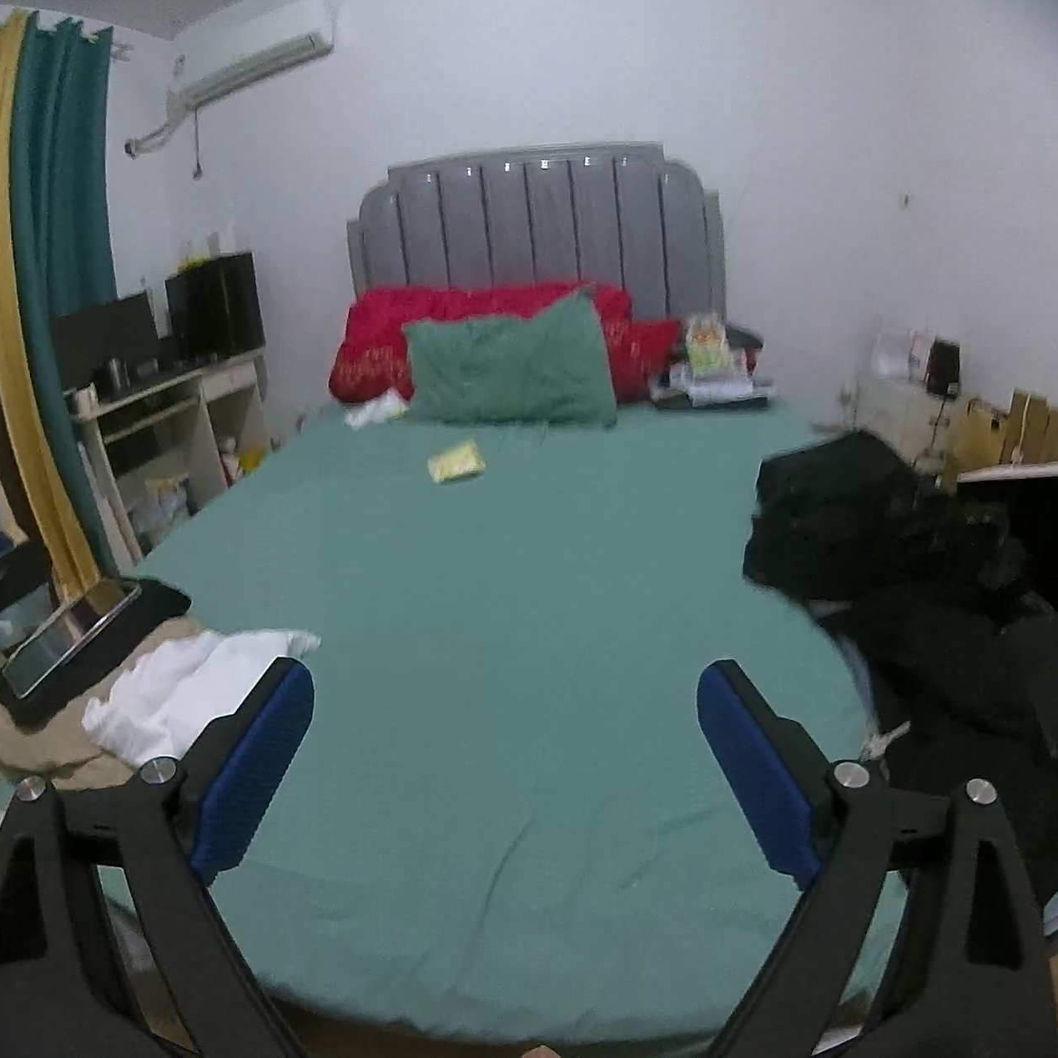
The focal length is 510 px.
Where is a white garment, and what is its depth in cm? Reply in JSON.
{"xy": [188, 682], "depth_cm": 47.6}
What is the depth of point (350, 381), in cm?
158.3
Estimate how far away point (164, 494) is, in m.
1.596
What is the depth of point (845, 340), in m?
1.764
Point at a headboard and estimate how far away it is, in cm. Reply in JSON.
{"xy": [615, 212], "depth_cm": 160.5}
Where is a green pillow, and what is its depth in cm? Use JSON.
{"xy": [541, 366], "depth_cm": 126.4}
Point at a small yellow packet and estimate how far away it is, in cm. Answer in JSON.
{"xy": [461, 460], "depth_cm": 103.8}
